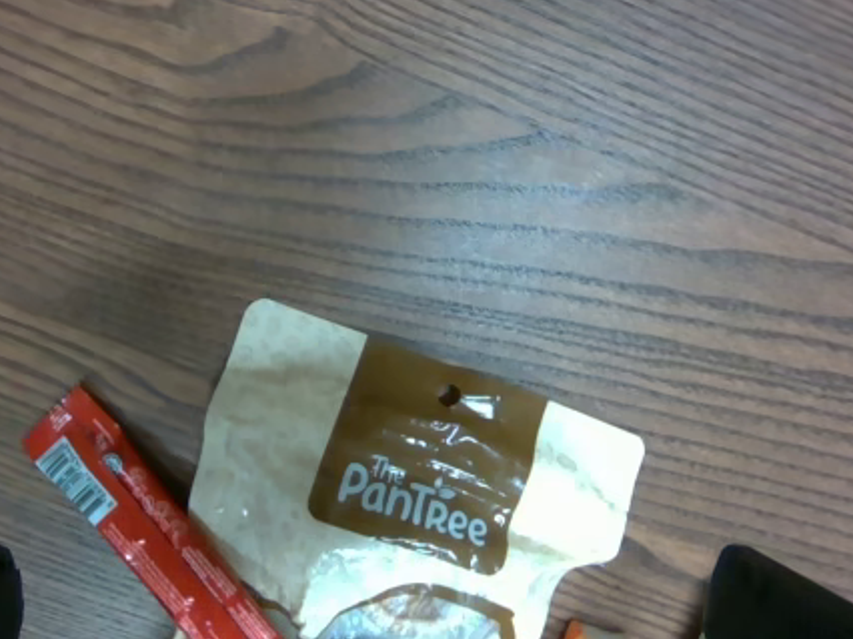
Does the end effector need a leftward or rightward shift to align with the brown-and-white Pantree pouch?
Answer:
right
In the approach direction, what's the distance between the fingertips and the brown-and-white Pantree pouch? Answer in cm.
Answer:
10.6 cm
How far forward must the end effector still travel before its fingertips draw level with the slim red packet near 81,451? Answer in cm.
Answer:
12.2 cm
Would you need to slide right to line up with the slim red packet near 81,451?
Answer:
nope
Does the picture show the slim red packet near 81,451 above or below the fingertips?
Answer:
above
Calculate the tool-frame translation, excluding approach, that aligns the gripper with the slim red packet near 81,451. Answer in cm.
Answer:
left by 9.7 cm, down by 6.2 cm
